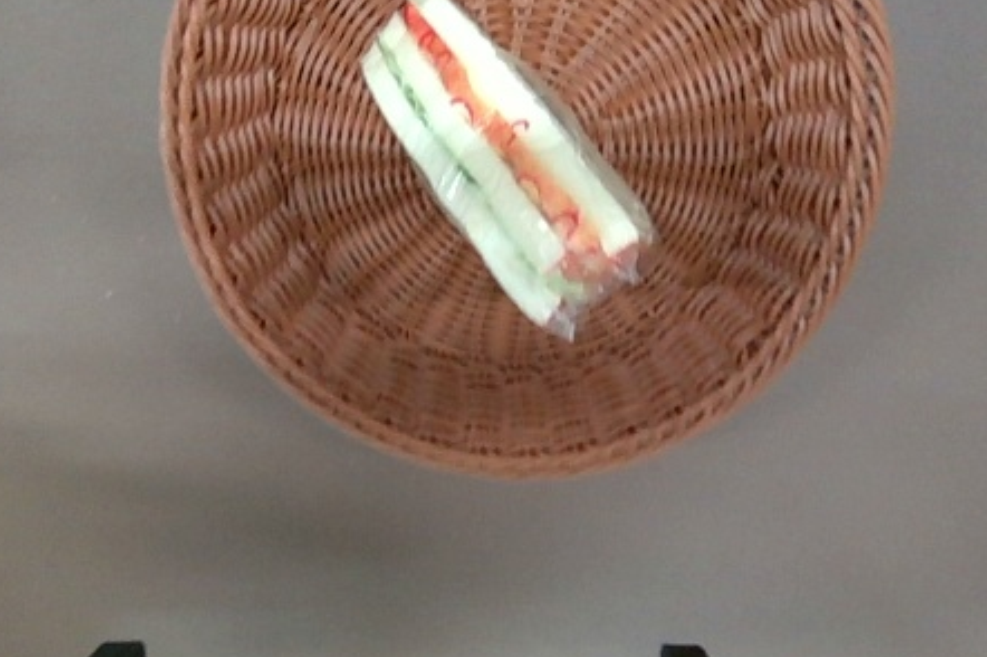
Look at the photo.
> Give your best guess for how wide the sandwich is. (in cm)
5.5 centimetres.
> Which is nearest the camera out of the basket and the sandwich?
The sandwich.
